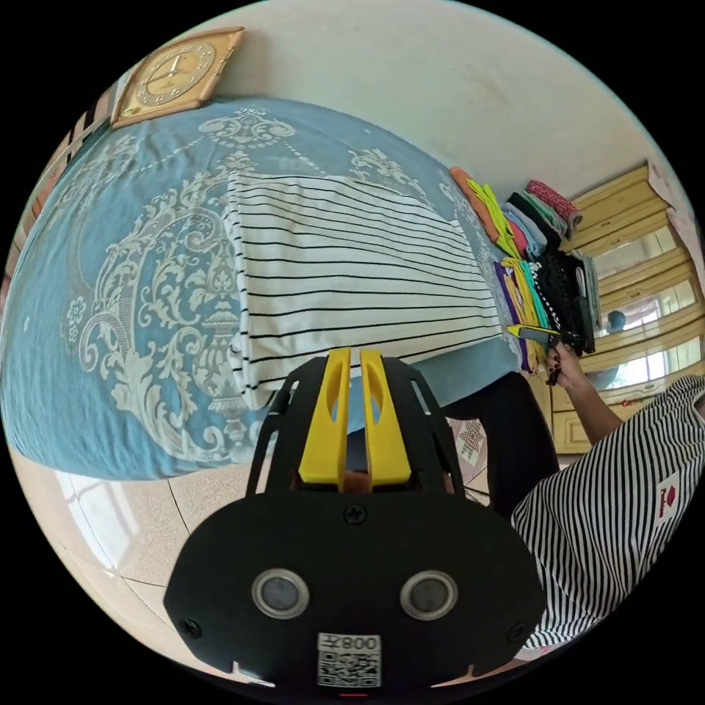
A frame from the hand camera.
[request] Which of the two, the spot at x=219, y=239 or the spot at x=391, y=450, is further from the camera?
1) the spot at x=391, y=450
2) the spot at x=219, y=239
[reply] 2
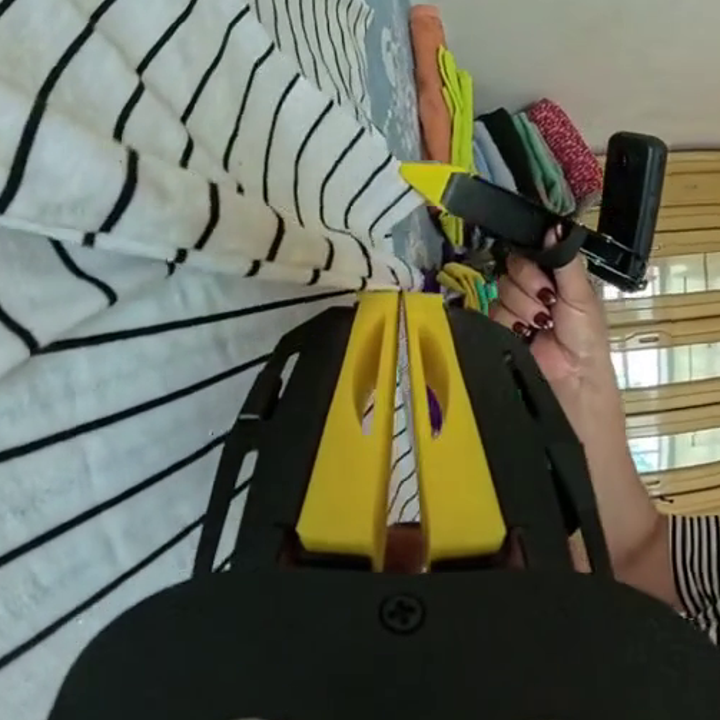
[request] Which of the two, the spot at x=677, y=365 or the spot at x=458, y=450, is further from the camera?
1) the spot at x=677, y=365
2) the spot at x=458, y=450
[reply] 1
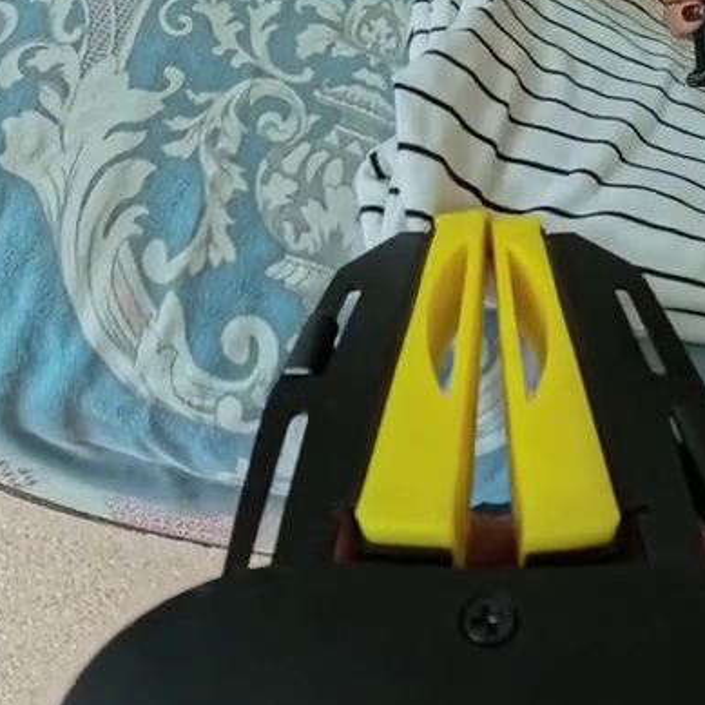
[request] Which of the two, the spot at x=202, y=569 or the spot at x=374, y=75, is further from the camera?
1) the spot at x=374, y=75
2) the spot at x=202, y=569
[reply] 2
